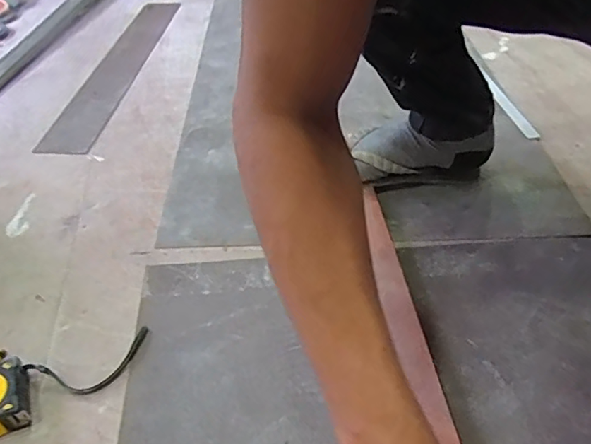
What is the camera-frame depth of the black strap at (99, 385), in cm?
52.3
